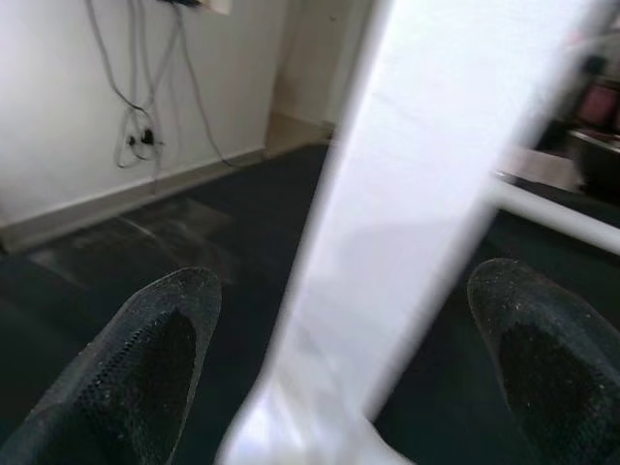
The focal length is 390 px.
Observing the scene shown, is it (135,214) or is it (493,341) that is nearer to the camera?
(493,341)

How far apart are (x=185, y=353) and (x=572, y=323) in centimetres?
7.2

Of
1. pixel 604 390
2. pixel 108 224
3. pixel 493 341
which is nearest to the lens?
pixel 604 390

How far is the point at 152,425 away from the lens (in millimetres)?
67

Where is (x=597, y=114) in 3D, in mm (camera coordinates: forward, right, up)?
(882, 648, 255)

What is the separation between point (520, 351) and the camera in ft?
0.254

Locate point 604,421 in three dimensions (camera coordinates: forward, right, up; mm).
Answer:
(61, 46, -30)

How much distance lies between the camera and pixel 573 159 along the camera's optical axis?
0.844 meters

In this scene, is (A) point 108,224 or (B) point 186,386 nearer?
(B) point 186,386

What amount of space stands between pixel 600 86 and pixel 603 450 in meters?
1.061

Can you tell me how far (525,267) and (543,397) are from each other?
2.9 cm

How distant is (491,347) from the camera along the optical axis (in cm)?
8.8

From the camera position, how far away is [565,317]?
0.229 ft

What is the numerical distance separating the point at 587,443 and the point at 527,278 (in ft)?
0.103

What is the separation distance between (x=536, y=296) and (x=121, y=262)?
252mm

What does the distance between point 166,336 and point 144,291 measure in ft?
0.046

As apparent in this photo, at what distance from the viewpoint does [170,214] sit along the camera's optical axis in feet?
1.086

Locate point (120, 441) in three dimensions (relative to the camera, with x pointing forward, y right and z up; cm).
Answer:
(6.0, -2.9, -3.3)

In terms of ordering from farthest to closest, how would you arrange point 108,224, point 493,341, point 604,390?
point 108,224 → point 493,341 → point 604,390

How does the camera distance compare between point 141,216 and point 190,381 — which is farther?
point 141,216

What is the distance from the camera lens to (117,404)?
0.060 meters

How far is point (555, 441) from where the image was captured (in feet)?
0.224

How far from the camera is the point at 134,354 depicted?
0.210ft
